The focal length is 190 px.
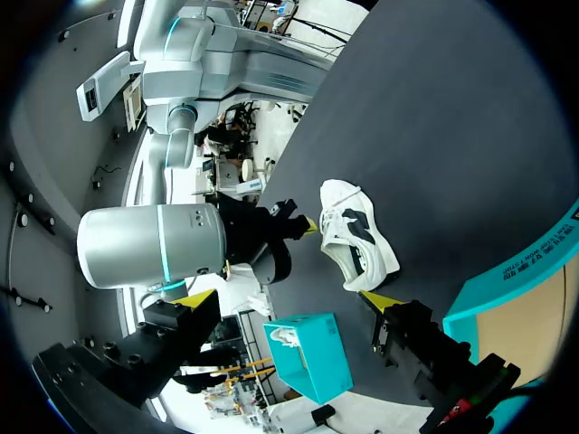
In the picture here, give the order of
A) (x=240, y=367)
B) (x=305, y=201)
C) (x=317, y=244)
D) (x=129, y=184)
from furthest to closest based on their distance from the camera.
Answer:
(x=129, y=184) > (x=240, y=367) > (x=305, y=201) > (x=317, y=244)

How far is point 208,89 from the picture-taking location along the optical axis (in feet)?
1.736

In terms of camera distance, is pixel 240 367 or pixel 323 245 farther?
pixel 240 367

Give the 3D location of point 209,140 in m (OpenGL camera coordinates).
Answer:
(-1.462, 1.516, -3.132)

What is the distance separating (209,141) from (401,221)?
360.4 cm

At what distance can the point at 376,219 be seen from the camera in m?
0.397

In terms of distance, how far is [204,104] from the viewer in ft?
2.113

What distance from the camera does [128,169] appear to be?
2.654 m

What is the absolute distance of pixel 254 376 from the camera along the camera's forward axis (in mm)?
2082

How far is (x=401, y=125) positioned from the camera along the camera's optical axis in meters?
0.306

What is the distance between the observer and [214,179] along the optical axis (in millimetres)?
3362

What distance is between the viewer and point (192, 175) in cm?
377.2

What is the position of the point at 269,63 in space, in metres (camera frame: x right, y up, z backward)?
(-0.081, 0.690, -0.620)

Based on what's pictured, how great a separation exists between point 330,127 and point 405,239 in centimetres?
37.5

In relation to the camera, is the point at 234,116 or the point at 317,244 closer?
the point at 317,244

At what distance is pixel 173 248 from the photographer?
6.94 inches

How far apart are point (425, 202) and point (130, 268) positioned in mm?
453

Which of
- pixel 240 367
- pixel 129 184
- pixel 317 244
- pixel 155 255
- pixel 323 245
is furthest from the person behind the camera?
pixel 129 184

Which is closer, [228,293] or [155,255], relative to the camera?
[155,255]

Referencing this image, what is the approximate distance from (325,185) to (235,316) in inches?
106.51

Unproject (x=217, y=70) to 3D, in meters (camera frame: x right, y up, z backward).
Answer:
(-0.247, 0.534, -0.480)

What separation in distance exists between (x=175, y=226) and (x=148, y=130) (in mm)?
5039

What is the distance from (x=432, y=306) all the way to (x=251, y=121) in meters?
4.117
